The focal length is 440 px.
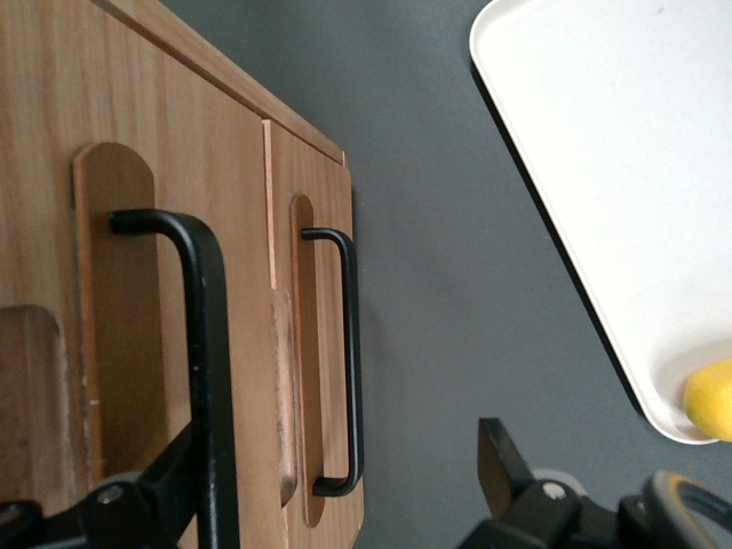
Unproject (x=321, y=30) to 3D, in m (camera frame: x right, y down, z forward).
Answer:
(-0.045, -0.225, 0.402)

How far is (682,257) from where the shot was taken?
0.337 metres

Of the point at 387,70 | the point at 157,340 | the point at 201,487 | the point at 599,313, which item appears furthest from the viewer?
the point at 387,70

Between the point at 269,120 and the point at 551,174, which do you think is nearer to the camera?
the point at 269,120

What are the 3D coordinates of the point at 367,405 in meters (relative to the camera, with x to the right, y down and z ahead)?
(-0.003, 0.122, 0.411)

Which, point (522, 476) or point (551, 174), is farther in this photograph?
point (551, 174)

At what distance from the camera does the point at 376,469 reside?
411 mm

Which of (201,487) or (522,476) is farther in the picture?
(201,487)

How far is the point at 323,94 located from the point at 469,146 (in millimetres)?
143

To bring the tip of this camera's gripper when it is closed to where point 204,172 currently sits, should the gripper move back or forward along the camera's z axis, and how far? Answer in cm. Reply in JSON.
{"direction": "forward", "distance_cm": 3.8}

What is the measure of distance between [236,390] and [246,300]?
1.75 inches

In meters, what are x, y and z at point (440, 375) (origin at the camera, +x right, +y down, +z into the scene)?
(0.062, 0.090, 0.392)

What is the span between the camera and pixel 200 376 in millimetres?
130

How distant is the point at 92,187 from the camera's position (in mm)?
131

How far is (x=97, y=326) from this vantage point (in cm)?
13.1

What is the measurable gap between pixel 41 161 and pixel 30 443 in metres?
0.076

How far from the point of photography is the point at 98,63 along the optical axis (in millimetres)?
140

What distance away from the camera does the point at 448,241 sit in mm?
383

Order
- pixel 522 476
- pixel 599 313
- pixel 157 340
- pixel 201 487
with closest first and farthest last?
pixel 522 476 → pixel 201 487 → pixel 157 340 → pixel 599 313

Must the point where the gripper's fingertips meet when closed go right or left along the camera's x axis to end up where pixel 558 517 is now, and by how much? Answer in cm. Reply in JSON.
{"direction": "right", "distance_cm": 4.7}

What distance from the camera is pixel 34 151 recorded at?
118 mm

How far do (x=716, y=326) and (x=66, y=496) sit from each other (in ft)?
1.340

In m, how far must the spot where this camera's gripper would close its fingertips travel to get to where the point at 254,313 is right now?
0.096

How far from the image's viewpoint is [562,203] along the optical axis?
354 mm

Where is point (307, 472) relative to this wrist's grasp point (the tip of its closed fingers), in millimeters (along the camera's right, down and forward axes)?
(-30, 70, 117)

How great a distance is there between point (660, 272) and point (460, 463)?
0.230 m

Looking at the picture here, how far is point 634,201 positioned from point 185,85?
1.072 ft
